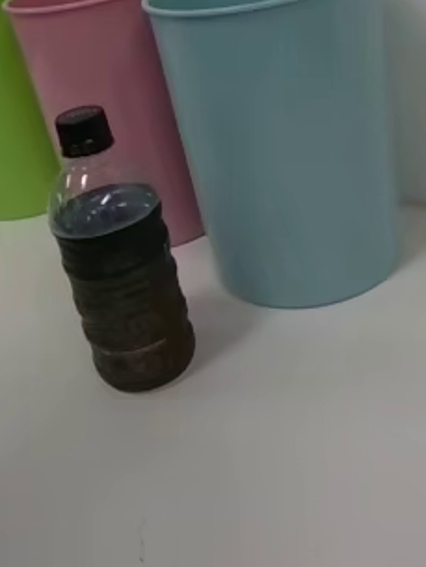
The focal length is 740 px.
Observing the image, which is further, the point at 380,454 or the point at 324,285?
the point at 324,285

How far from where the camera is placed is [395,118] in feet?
1.909

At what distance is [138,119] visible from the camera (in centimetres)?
56.6

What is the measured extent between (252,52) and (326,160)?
0.089 meters

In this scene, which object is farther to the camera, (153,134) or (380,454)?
(153,134)

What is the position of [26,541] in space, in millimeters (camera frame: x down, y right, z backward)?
(134, -97, -410)

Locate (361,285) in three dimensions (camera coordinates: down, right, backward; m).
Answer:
(0.000, 0.106, -0.526)

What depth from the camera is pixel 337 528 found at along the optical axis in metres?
0.378

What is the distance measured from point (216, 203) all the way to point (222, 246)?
1.48 inches

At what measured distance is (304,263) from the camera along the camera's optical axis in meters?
0.509

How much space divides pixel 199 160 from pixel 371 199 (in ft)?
0.397

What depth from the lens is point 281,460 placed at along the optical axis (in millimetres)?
421

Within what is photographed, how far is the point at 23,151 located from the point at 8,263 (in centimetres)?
11.3

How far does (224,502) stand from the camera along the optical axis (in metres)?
0.405

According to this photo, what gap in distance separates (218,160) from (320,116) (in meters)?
0.077

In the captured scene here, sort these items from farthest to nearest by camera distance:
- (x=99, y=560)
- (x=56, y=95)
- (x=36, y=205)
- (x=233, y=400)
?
(x=36, y=205) > (x=56, y=95) > (x=233, y=400) > (x=99, y=560)

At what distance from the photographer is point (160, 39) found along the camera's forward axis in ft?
1.507

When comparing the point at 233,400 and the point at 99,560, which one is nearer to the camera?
the point at 99,560

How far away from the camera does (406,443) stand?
41.3 cm

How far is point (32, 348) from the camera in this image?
555 mm

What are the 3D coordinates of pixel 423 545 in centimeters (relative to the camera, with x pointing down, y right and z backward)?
(12.1, 9.9, -36.1)

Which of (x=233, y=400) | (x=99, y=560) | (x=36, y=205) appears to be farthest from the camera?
(x=36, y=205)

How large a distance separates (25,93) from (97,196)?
0.974ft
